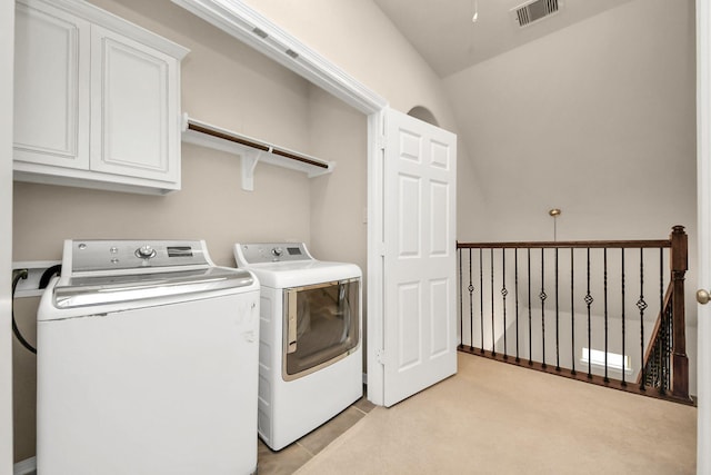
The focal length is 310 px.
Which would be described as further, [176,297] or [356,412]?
[356,412]

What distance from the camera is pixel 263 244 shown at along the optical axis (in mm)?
2258

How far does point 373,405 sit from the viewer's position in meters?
2.05

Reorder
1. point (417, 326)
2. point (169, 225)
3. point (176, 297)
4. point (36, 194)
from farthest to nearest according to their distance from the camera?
point (417, 326), point (169, 225), point (36, 194), point (176, 297)

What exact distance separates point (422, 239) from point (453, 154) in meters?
0.81

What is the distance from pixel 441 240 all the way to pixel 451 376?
43.3 inches

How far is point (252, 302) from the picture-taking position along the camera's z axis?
55.2 inches

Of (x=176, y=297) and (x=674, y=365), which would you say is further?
(x=674, y=365)

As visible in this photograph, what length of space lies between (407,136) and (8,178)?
195 centimetres

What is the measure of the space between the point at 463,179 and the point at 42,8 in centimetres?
363

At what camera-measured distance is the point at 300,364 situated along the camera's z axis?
169 cm

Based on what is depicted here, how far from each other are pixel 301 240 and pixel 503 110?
2.49 meters

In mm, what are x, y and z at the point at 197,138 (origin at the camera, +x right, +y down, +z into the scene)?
(-1018, -636, 1964)

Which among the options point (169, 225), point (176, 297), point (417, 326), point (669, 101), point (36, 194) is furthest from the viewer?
point (669, 101)

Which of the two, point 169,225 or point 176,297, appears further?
point 169,225

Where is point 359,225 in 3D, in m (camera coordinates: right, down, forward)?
(0.03, -0.10, 2.41)

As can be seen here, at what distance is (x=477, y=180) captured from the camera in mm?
4016

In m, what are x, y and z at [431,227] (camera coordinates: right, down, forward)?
(0.58, -0.08, 2.31)

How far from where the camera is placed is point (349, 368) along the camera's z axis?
6.57ft

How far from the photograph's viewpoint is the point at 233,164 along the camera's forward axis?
86.7 inches

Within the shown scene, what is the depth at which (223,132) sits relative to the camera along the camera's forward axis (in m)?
1.92

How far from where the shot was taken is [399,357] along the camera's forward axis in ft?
6.86

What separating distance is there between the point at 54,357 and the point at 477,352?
9.90 feet
